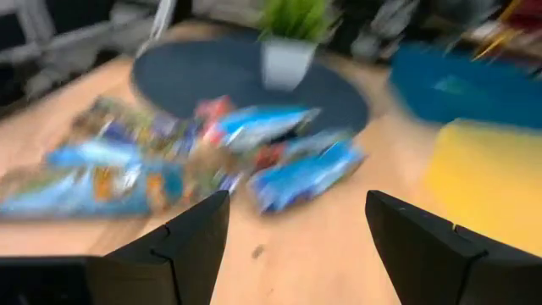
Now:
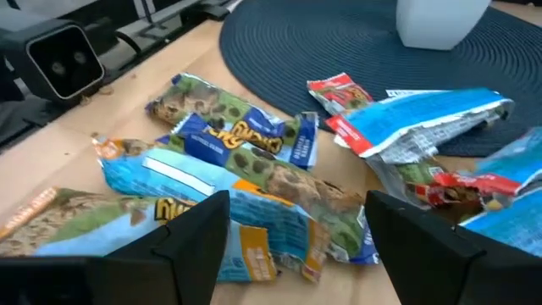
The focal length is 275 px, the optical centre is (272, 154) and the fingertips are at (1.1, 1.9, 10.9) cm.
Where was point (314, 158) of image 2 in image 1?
[194, 146]
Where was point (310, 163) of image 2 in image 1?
[191, 149]
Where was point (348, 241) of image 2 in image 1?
[212, 185]
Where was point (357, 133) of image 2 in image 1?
[223, 129]
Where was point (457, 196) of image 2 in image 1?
[274, 159]
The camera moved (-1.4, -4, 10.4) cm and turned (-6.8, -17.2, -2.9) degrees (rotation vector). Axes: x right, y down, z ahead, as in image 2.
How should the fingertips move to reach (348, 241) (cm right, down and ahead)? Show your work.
Match in image 1: (212, 185)
Lens distortion: small
Corrected for the turn = (212, 185) rotated by (6.8, 17.2, 2.9) degrees = (295, 151)
Shift in y = 151 - 241 = -90 px
Pixels from centre = 151 - 154 = -3 px
Depth = (focal length * move down - pixels from centre * move ahead) / shift = (275 * (-4) - (-3) * 10.4) / (-90) = (-1100 - (-31.2)) / (-90) = -1068.8 / (-90) = 11.9 cm
Right of the camera = (x - centre x) * depth / focal length = (348 - 272) * 11.9 / 275 = 3.3 cm
Down from the camera = (y - centre y) * depth / focal length = (241 - 154) * 11.9 / 275 = 3.8 cm
Offset = (right, down, depth) - fingertips = (3.3, 3.8, 11.9) - (1.1, 1.9, 10.9) = (2.2, 1.9, 1.0) cm
Between the fingers? no
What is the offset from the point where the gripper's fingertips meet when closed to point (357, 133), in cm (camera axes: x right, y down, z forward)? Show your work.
Match in image 1: (223, 129)
Lens distortion: small
Corrected for the turn = (223, 129) rotated by (6.8, 17.2, 2.9) degrees = (308, 95)
Shift in x = 308 - 357 = -49 px
Pixels from centre = 308 - 272 = 36 px
Depth = (focal length * move right - pixels from centre * move ahead) / shift = (275 * (-1.4) - 36 * 10.4) / (-49) = (-385 - 374.4) / (-49) = -759.4 / (-49) = 15.5 cm
Right of the camera = (x - centre x) * depth / focal length = (357 - 272) * 15.5 / 275 = 4.8 cm
Down from the camera = (y - centre y) * depth / focal length = (133 - 154) * 15.5 / 275 = -1.2 cm
Offset = (right, down, depth) - fingertips = (4.8, -1.2, 15.5) - (1.1, 1.9, 10.9) = (3.7, -3.1, 4.6) cm
Between the fingers? no
